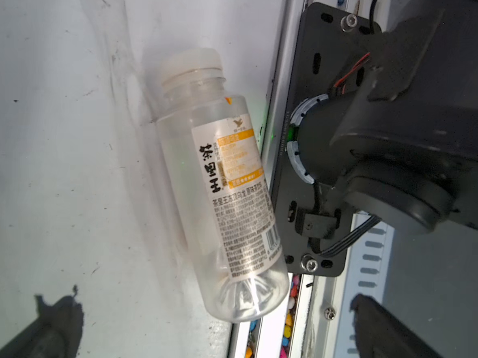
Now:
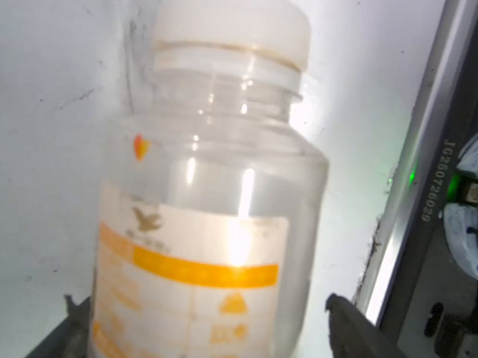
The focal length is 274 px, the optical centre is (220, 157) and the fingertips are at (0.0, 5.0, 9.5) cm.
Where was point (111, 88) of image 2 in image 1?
[102, 88]
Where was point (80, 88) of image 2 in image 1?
[86, 89]
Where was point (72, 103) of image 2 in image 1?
[82, 97]
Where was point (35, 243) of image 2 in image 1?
[64, 175]
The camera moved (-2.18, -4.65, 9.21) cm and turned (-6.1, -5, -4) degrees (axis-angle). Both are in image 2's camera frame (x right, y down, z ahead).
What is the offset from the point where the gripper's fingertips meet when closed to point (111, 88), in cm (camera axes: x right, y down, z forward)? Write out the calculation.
In image 1: (102, 88)
Lens distortion: small, but non-square pixels can throw off triangulation
Depth by eye ≈ 9.8 cm
Right of the camera ≈ -3.9 cm
Down from the camera ≈ -2.3 cm
Offset = (right, down, depth) - fingertips = (-3.9, -2.3, 9.8) - (0.0, 5.0, 9.5) = (-3.9, -7.3, 0.3) cm
Would closing now pinch that exact spot? no
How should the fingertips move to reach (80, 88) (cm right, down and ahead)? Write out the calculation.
In image 1: (86, 89)
Lens distortion: small
Without the rotation = (86, 89) rotated by (6.1, 5, 4) degrees = (117, 52)
Parallax in x = 117 - 80 = 37 px
Pixels from centre = 117 - 220 = -103 px
Depth = (focal length · move right - pixels from centre · move ahead) / parallax = (274 · (-2.18) - (-103) · 9.21) / 37 = (-597.32 - (-948.63)) / 37 = 351.31 / 37 = 9.5 cm
Right of the camera ≈ -4.9 cm
Down from the camera ≈ -2.2 cm
Offset = (right, down, depth) - fingertips = (-4.9, -2.2, 9.5) - (0.0, 5.0, 9.5) = (-4.9, -7.2, 0.0) cm
Would closing now pinch that exact spot? no
